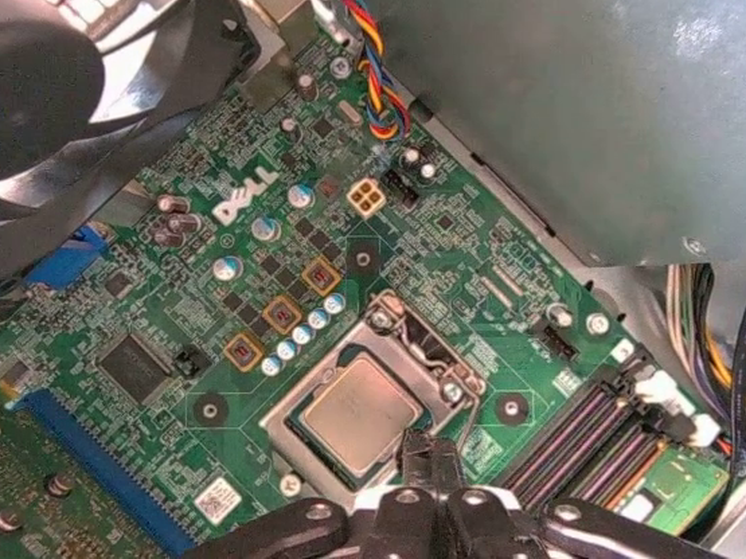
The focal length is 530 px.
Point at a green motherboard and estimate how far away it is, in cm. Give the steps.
Location: (155, 350)
Opposite edges: (152, 494), (475, 177)
Size in pixels = √((475 - 152)² + (494 - 177)²) = 453 px
Actual size ≈ 16.2 cm
Distance from the camera = focal length × actual size / size in pixels = 530 × 16.2 / 453 = 19.0 cm
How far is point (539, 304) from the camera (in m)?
0.196
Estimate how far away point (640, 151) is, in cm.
11.7
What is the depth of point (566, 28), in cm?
10.4
